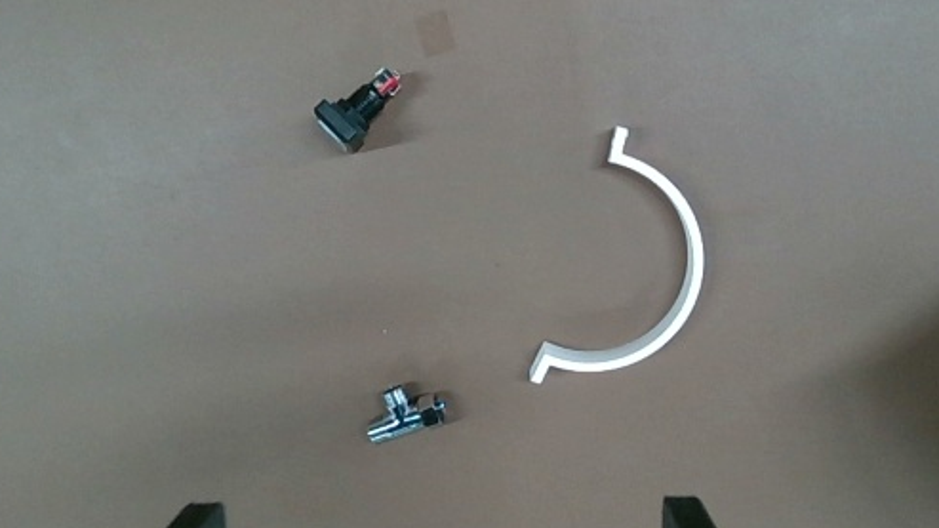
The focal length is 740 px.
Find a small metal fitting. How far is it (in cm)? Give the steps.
Position in the image: (406, 418)
Endpoints: (396, 385), (410, 431)
Size in the image = √((410 - 396)² + (431 - 385)²) = 48 px
Real size ≈ 3.5 cm
Depth = focal length × real size / size in the image = 740 × 3.5 / 48 = 54.0 cm
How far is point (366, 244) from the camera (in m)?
0.546
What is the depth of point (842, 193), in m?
0.520
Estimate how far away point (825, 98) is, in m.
0.513
